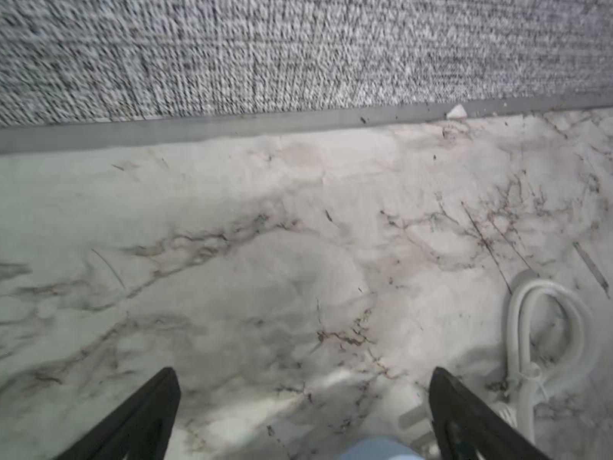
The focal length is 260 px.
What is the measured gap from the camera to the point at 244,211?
148mm

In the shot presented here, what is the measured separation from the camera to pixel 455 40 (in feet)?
0.647

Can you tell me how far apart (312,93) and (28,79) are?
0.541ft

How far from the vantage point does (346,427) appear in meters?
0.123

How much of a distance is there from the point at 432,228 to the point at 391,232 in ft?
0.106

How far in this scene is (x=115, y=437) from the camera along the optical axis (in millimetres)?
62

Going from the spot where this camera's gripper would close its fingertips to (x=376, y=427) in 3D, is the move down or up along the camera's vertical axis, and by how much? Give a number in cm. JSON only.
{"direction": "down", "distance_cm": 4.0}

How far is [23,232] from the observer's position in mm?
116

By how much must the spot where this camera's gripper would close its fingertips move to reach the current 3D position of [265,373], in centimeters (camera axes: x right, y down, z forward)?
(-1.7, 1.3, 2.8)

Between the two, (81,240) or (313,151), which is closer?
(81,240)

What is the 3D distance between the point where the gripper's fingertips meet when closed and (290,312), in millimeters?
43

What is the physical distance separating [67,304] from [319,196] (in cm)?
13.7

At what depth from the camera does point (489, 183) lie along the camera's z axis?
207 mm

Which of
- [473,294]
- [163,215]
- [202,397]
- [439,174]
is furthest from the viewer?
[439,174]

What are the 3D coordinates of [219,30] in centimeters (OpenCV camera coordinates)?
(-5.0, -10.8, 14.8)

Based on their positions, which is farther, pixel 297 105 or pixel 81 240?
pixel 297 105

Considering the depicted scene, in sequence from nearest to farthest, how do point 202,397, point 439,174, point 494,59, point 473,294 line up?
point 202,397, point 473,294, point 439,174, point 494,59

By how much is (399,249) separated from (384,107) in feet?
0.365

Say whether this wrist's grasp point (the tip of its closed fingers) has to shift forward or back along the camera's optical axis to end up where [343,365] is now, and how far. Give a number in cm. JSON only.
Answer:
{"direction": "forward", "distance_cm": 3.9}

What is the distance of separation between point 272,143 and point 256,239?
0.210 ft

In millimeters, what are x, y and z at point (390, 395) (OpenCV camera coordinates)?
(43, 80, 134)

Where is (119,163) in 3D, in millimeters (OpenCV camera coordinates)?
(-104, -34, 140)

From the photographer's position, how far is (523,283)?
182 millimetres

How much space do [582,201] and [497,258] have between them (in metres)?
0.122

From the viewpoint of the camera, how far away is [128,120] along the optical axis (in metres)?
0.150

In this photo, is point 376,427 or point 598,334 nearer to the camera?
point 376,427

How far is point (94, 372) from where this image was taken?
0.106 m
